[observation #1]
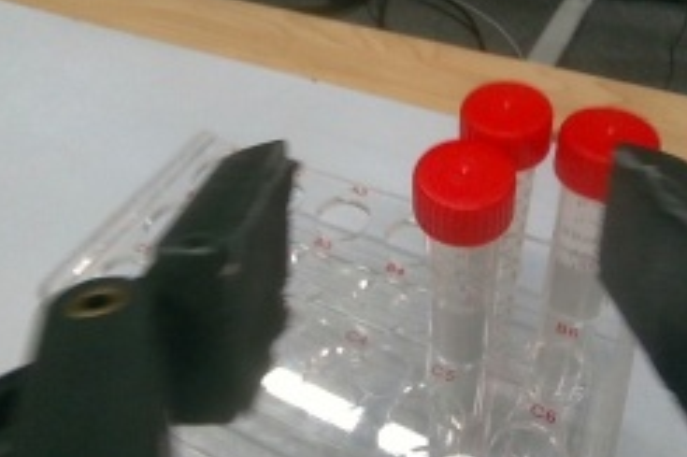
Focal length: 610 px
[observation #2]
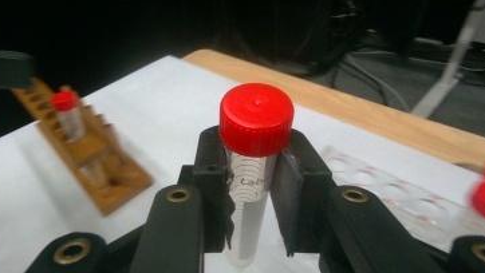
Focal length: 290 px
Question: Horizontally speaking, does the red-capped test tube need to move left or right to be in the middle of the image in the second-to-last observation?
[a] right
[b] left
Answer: [b]

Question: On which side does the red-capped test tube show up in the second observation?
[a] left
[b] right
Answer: [a]

